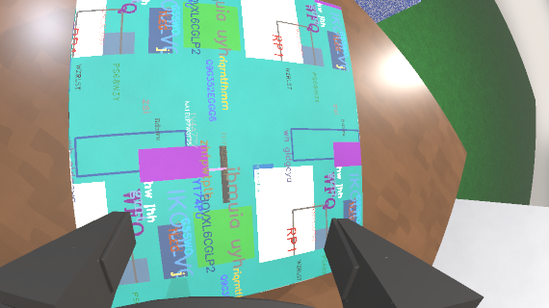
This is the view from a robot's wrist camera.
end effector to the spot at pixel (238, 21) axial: 11 cm.
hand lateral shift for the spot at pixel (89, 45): 8 cm left.
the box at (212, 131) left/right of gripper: Left.
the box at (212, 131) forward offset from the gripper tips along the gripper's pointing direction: 7 cm.
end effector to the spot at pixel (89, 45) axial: 7 cm.
